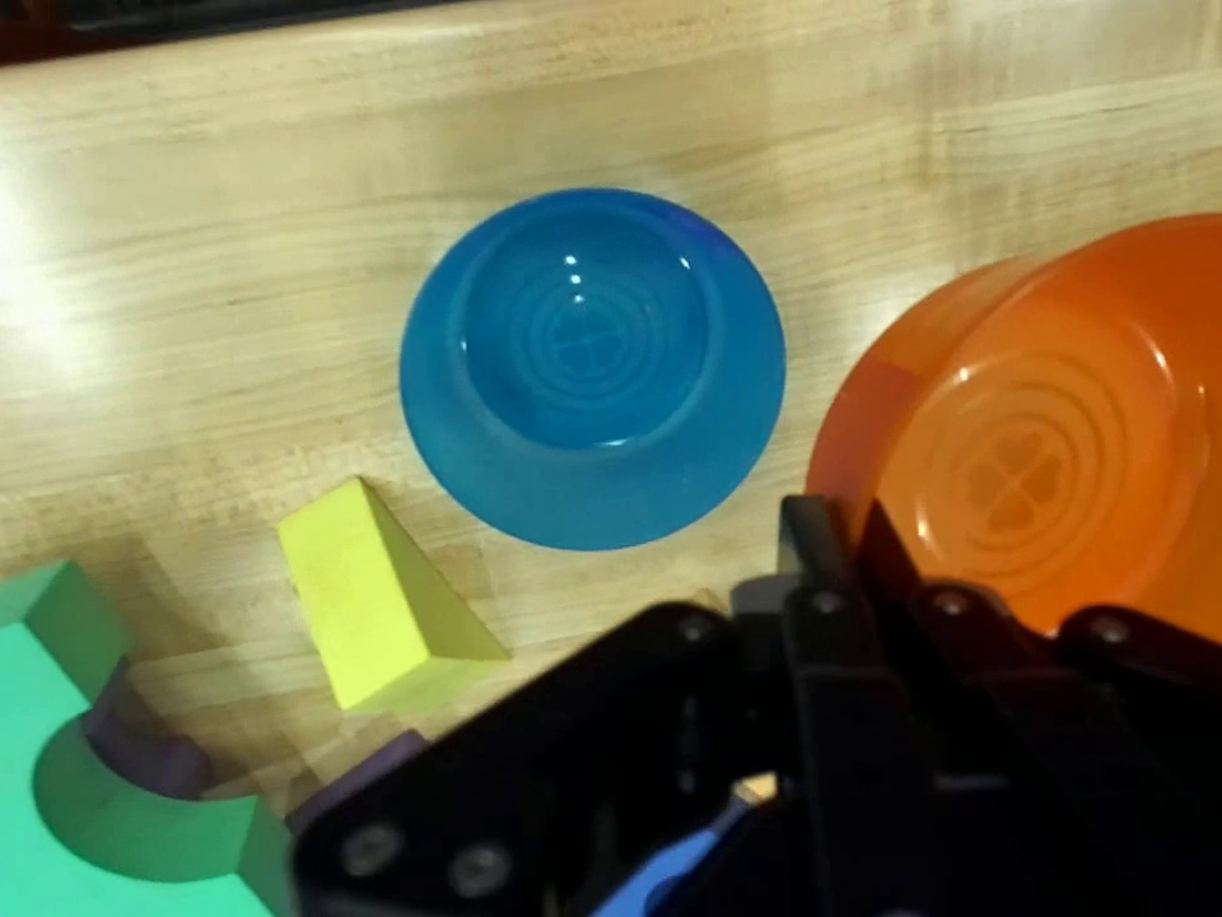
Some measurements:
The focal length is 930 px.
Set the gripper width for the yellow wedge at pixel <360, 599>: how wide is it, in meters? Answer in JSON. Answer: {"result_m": 0.05}
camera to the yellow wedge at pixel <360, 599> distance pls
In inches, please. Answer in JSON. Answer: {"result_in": 13}
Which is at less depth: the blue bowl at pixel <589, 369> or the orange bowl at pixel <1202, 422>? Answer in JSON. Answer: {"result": "orange bowl"}
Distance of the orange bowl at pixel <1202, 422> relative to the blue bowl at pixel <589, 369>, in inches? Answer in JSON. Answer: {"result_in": 8}
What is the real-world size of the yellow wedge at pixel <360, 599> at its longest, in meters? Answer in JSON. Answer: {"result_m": 0.09}
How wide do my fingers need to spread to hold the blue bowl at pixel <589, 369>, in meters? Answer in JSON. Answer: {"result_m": 0.12}
